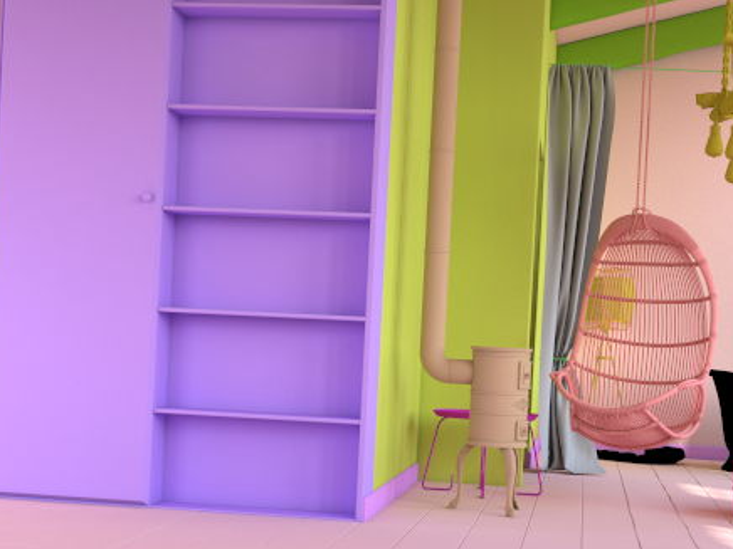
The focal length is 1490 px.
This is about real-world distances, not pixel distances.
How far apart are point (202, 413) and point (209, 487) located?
1.41ft

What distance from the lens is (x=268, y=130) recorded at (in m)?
7.11

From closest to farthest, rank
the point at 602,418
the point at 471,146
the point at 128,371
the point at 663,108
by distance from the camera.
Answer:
the point at 128,371, the point at 602,418, the point at 471,146, the point at 663,108

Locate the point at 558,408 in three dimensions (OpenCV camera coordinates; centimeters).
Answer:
(129, 91, 999)

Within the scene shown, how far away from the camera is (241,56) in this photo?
7.15 meters

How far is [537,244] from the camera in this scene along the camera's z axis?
10205mm

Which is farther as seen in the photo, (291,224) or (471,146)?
(471,146)

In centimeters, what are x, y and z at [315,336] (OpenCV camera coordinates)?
(-24, 29, 703)

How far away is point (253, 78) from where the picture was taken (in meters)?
7.13

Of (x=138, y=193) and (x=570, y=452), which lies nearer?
(x=138, y=193)

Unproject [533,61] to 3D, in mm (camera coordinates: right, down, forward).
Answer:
(989, -1258, 8913)

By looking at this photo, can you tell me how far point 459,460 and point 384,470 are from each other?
385 millimetres

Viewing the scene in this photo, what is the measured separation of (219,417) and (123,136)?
1.39 meters

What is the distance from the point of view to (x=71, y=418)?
692 cm

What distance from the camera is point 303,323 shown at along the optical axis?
704 centimetres

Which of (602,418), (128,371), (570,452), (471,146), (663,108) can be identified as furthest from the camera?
(663,108)

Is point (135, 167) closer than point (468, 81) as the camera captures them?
Yes

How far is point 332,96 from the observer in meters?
7.07

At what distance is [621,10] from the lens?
32.7ft

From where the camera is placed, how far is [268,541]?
5.98 m

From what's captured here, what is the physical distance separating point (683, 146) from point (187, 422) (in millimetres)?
6170

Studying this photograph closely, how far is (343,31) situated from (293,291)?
1.25 meters

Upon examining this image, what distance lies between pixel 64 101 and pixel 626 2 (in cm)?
436
